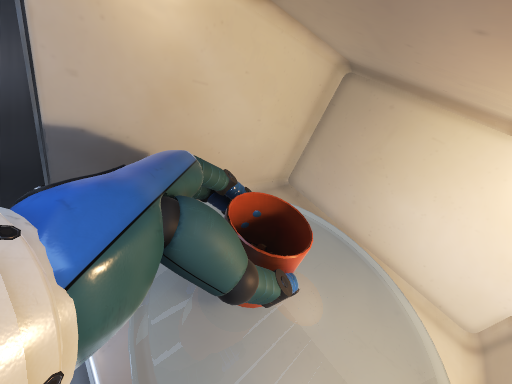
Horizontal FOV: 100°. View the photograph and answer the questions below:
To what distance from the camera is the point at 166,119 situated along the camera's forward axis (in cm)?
19.5

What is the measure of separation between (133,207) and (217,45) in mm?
174

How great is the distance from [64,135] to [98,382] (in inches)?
6.32

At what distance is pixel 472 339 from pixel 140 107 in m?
0.43

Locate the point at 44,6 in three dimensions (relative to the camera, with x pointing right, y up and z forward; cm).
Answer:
(-11.2, 9.8, 11.4)

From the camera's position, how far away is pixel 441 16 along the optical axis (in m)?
0.09

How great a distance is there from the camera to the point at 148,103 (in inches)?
6.96

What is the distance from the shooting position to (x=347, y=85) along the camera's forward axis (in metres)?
0.31

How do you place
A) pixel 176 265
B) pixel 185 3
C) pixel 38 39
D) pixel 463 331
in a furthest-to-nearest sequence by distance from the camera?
pixel 463 331 > pixel 185 3 > pixel 38 39 > pixel 176 265

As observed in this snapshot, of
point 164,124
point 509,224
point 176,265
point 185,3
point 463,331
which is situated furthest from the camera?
point 463,331

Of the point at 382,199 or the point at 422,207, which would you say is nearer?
the point at 422,207

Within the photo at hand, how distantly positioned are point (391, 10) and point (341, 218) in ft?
0.94

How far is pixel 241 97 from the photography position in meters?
0.23

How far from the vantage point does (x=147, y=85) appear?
0.17m

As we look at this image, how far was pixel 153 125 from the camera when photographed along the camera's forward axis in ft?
0.62

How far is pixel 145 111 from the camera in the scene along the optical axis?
0.18 m

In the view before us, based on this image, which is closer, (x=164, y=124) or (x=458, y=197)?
(x=164, y=124)

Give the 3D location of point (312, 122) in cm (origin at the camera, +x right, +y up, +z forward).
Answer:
(9.1, 11.2, 34.8)

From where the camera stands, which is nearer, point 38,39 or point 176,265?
point 176,265

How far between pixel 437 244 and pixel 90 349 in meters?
0.34

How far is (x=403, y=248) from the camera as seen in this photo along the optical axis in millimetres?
292

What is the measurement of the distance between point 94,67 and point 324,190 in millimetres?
319

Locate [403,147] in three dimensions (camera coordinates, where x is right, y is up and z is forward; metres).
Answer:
(0.189, 0.057, 0.276)
